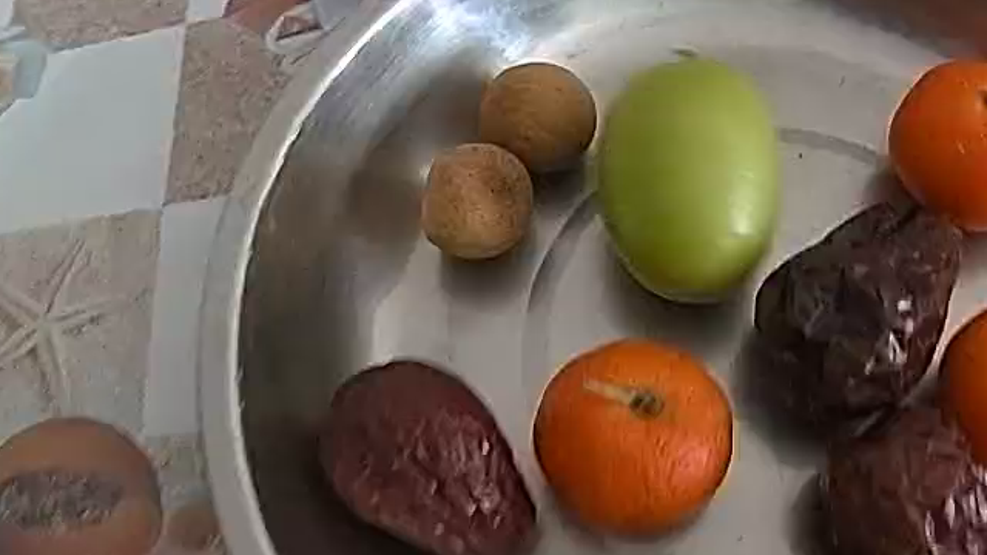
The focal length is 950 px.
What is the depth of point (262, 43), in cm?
24.9
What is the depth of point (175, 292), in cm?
22.1
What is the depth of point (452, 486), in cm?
16.9
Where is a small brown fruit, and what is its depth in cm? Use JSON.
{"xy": [475, 202], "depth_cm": 19.9}
